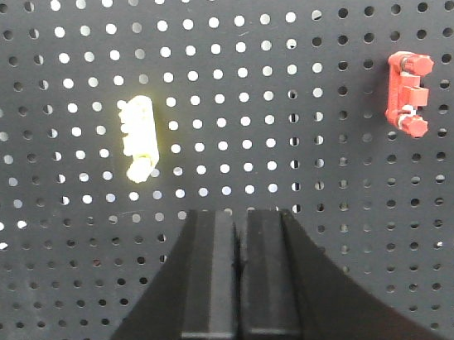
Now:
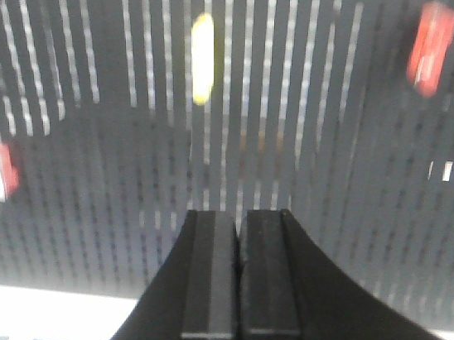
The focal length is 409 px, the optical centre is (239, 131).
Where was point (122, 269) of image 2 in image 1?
out of view
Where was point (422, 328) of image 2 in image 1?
on the gripper
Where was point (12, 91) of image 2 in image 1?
out of view
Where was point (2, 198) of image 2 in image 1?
out of view
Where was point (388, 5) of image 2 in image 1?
[351, 60]
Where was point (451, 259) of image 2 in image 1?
out of view
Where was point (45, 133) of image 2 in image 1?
out of view
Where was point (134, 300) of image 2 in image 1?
out of view
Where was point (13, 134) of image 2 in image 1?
out of view
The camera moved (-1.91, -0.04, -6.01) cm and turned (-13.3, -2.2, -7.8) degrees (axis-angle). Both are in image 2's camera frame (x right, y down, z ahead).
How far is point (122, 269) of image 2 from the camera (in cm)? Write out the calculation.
Same point in image 1: out of view, so can't triangulate
Depth ≈ 44.1 cm
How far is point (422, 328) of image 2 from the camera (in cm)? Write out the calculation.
Same point in image 1: it moves with the camera, so can't triangulate
Depth ≈ 6.6 cm
